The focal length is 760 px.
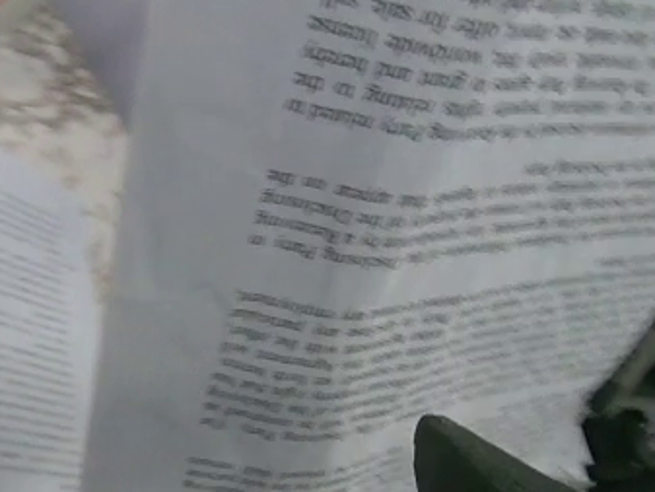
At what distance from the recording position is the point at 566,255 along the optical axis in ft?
0.629

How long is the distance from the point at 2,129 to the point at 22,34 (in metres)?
0.132

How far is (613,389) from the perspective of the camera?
23.7 centimetres

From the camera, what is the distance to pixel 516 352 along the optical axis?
0.664ft

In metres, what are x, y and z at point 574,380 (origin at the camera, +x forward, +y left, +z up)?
(0.224, -0.069, -0.038)

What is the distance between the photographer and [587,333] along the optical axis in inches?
8.52

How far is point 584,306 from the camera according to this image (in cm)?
20.9

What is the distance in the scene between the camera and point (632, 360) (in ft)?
0.779

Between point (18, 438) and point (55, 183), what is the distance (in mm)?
248

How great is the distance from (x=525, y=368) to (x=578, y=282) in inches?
1.03

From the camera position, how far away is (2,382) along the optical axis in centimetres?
49.0

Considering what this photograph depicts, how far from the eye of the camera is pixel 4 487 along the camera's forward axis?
453 mm

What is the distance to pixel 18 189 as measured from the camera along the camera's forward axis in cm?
59.5

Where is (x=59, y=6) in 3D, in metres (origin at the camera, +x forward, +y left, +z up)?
(0.787, 0.278, 0.247)

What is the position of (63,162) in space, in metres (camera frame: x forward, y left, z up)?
(0.669, 0.236, 0.076)
